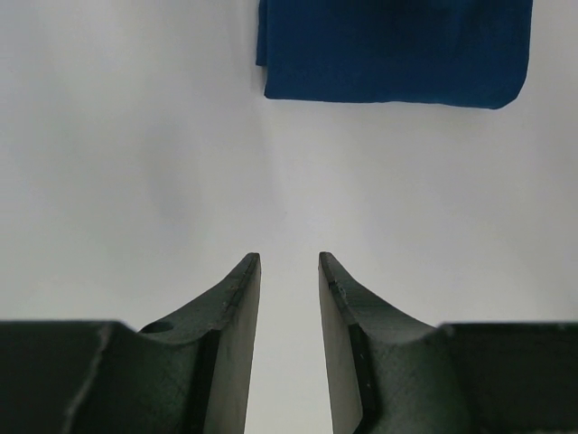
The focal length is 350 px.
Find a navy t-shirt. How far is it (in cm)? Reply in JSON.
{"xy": [393, 50], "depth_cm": 23.7}
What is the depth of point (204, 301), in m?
0.091
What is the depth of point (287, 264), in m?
0.283
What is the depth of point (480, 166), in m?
0.301
